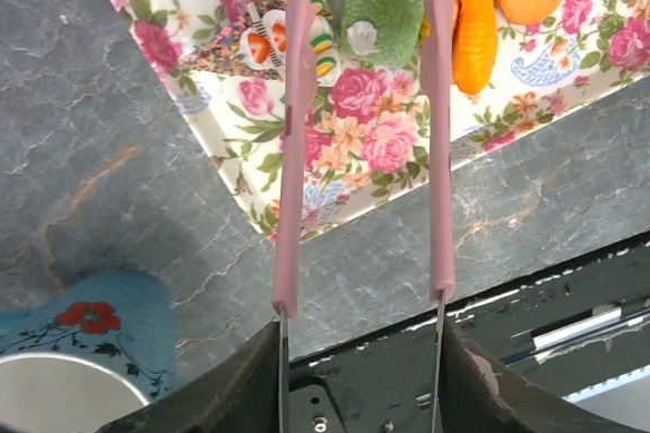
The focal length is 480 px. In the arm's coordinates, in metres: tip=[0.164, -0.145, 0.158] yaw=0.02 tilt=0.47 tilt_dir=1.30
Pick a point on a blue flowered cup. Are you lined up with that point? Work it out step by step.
Blue flowered cup: pixel (76, 367)
Spot straight below the gripper: (325, 195)
Gap right in the image ≈ -0.110 m
Gap up in the image ≈ -0.039 m
Image right, in the arm's axes = (cos(yaw), sin(yaw)) = (cos(0.02), sin(0.02)) = (1.000, 0.020)
Image up, in the arm's axes = (-sin(yaw), cos(yaw)) = (-0.020, 1.000)
Move = gap right × image right + gap up × image up = -0.110 × (1.000, 0.020) + (-0.039) × (-0.020, 1.000) = (-0.109, -0.041) m
Goal = tip + move = (0.164, -0.145) + (-0.109, -0.041) = (0.055, -0.186) m
Distance to move = √((-0.109)² + (-0.041)²) = 0.116 m
Lined up (within 0.02 m)? 0.116 ≥ 0.02, so no
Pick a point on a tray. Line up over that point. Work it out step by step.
Tray: pixel (607, 41)
Spot straight below the gripper: (325, 195)
Gap right in the image ≈ 0.161 m
Gap up in the image ≈ 0.082 m
Image right, in the arm's axes = (cos(yaw), sin(yaw)) = (cos(0.02), sin(0.02)) = (1.000, 0.020)
Image up, in the arm's axes = (-sin(yaw), cos(yaw)) = (-0.020, 1.000)
Move = gap right × image right + gap up × image up = 0.161 × (1.000, 0.020) + 0.082 × (-0.020, 1.000) = (0.159, 0.085) m
Goal = tip + move = (0.164, -0.145) + (0.159, 0.085) = (0.323, -0.060) m
Distance to move = √(0.159² + 0.085²) = 0.180 m
Already lined up (within 0.02 m)? 0.180 ≥ 0.02, so no
